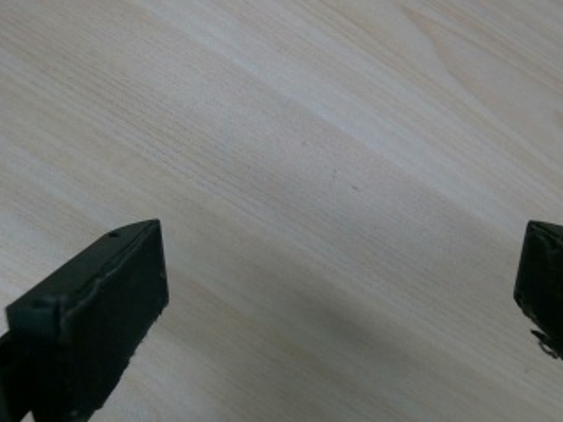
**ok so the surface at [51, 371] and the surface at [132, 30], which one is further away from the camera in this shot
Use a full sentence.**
Of the pair the surface at [51, 371] and the surface at [132, 30], the one farther out is the surface at [132, 30].

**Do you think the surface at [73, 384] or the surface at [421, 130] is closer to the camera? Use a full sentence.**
Out of the surface at [73, 384] and the surface at [421, 130], closest to the camera is the surface at [73, 384].

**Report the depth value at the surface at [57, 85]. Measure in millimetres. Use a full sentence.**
Along the camera's viewing axis, the surface at [57, 85] is 151 millimetres out.

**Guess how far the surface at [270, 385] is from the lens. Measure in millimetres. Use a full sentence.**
Measured from the camera, the surface at [270, 385] is 135 millimetres away.

